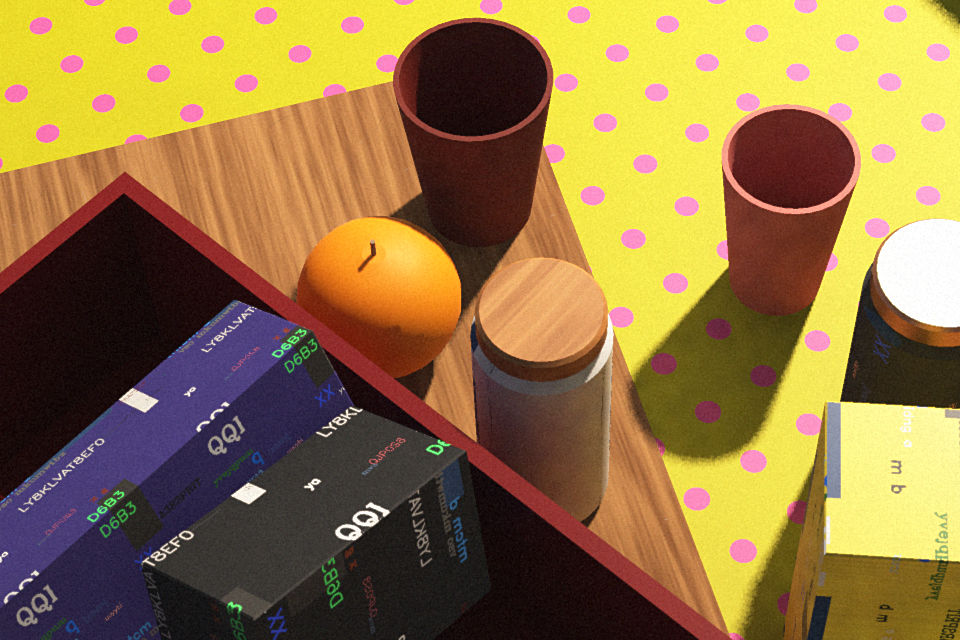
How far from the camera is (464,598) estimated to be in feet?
3.080

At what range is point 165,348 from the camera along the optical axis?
114.9 cm

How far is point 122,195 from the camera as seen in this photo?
1058mm

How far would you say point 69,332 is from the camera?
3.576 feet

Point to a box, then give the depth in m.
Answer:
[331,544], 0.872 m

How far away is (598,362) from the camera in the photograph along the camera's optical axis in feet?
3.227

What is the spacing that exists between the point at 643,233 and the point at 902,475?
1.131ft

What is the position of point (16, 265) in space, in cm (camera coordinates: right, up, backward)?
(-21.3, 2.5, -103.6)

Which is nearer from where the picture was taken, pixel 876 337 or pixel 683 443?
pixel 876 337

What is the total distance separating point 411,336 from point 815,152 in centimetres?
22.1

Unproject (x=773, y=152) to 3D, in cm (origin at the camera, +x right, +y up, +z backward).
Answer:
(14.6, 8.4, -112.4)

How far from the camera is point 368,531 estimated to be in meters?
0.879

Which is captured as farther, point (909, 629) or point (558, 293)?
point (558, 293)

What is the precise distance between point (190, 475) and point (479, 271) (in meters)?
0.297

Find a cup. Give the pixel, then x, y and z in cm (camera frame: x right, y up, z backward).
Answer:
(475, 100), at (-0.2, 11.4, -117.3)

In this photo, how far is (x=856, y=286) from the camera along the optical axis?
1163 mm

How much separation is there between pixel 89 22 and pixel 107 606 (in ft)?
1.567

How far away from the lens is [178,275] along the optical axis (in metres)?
1.079

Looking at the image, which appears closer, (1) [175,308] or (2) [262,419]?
(2) [262,419]
